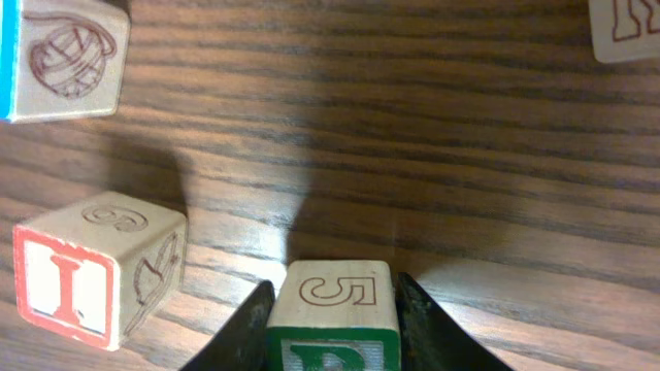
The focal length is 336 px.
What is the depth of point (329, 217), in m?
0.100
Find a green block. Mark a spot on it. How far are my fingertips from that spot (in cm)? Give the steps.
Where the fingertips would meet: at (326, 307), depth ≈ 9.5 cm
Green block: at (332, 308), depth ≈ 7.9 cm
Forward = object depth − fingertip depth = 7.9 − 9.5 = -1.6 cm
Right of the fingertips ≈ 0.2 cm
Down from the fingertips ≈ -0.5 cm
Distance = √(forward² + right² + down²) = √((-1.6)² + 0.2² + (-0.5)²) = 1.7 cm
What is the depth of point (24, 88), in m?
0.074
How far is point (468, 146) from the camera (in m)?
0.087
